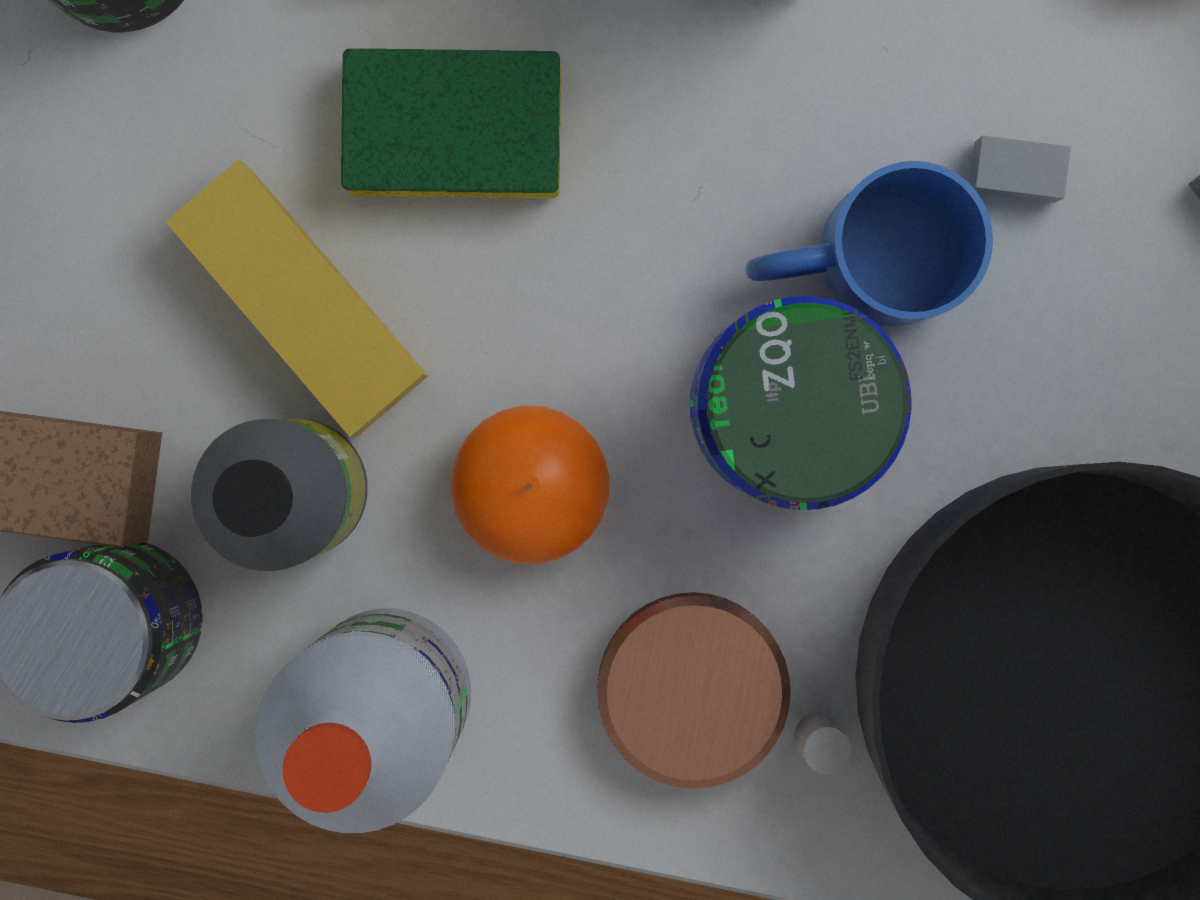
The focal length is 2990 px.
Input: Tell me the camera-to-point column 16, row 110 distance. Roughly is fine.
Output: 4 feet
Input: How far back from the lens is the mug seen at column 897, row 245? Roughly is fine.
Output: 4 feet
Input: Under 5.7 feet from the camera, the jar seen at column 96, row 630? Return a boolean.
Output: true
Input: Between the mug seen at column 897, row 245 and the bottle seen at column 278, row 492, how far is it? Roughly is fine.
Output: 1 foot
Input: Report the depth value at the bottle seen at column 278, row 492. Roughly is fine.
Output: 4 feet
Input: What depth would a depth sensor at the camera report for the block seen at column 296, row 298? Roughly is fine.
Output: 4 feet
